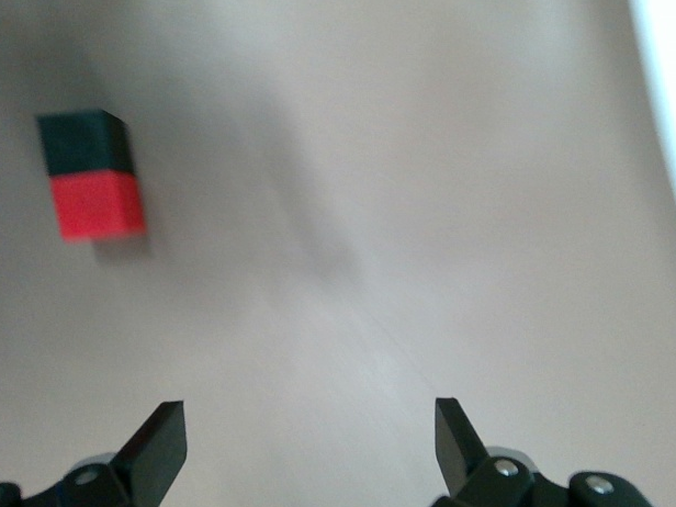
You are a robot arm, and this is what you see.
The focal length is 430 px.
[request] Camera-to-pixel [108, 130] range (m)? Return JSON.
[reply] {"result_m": 0.233}
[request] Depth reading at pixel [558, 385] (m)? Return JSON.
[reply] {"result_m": 0.316}
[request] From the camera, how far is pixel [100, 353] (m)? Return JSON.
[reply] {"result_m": 0.273}
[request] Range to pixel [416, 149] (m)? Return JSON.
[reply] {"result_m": 0.287}
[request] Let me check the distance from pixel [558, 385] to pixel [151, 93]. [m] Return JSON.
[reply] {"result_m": 0.348}
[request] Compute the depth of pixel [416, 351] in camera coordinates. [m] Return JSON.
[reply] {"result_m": 0.300}
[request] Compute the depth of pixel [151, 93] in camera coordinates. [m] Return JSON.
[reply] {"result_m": 0.263}
